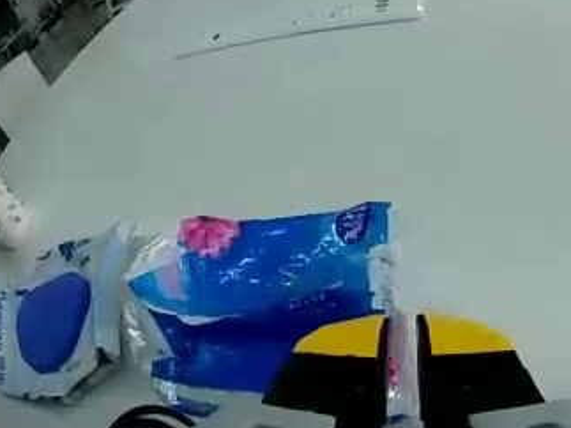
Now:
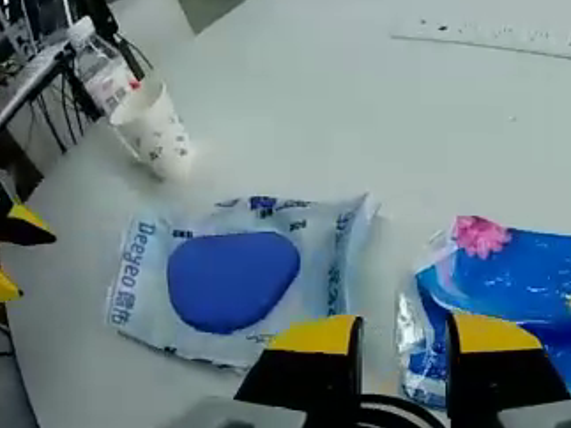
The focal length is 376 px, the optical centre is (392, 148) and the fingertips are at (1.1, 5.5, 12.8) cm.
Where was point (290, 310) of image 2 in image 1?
[90, 336]
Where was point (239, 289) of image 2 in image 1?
[53, 329]
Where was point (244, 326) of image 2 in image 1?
[64, 360]
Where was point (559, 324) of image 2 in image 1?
[251, 316]
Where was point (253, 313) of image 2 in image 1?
[64, 348]
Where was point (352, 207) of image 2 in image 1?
[109, 236]
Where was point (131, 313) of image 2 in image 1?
[5, 373]
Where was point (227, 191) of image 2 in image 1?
[46, 245]
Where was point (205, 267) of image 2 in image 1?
[34, 317]
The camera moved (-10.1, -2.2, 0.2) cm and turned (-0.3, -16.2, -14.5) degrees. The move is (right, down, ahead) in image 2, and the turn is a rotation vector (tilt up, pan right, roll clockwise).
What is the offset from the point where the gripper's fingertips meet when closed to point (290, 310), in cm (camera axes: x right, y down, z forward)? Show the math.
Same point in image 1: (90, 336)
Lens distortion: too large to triangulate
Estimated depth ≈ 19.3 cm
Right of the camera ≈ -5.8 cm
Down from the camera ≈ 9.2 cm
From the fingertips = (right, down, depth) - fingertips = (-5.8, 9.2, 19.3) - (1.1, 5.5, 12.8) = (-6.9, 3.7, 6.5) cm
Between the fingers? no
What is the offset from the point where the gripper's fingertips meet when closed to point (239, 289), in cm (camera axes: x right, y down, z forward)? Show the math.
Same point in image 1: (53, 329)
Lens distortion: too large to triangulate
Estimated depth ≈ 20.7 cm
Right of the camera ≈ -9.5 cm
Down from the camera ≈ 8.8 cm
From the fingertips = (right, down, depth) - fingertips = (-9.5, 8.8, 20.7) - (1.1, 5.5, 12.8) = (-10.6, 3.3, 7.9) cm
Between the fingers? no
